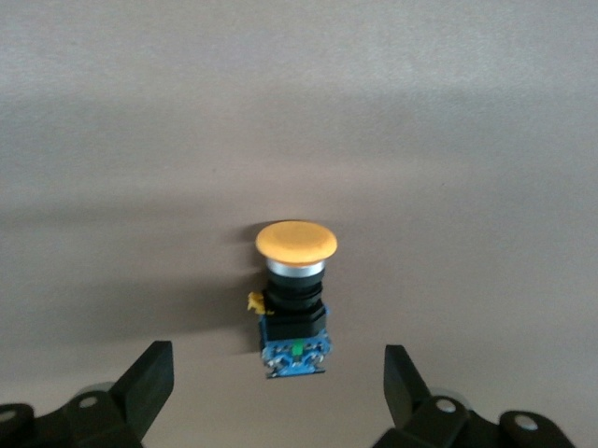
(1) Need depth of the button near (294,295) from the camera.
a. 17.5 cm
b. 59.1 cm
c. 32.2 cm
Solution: a
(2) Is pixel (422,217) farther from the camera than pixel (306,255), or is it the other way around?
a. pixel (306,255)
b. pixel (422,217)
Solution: b
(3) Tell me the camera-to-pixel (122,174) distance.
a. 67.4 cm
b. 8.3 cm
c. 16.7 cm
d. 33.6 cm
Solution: c
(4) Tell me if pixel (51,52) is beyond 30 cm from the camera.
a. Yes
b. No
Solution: b
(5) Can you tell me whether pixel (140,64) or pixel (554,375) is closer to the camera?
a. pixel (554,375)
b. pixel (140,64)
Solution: b
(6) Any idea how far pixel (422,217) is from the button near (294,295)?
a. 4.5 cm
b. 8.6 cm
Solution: b
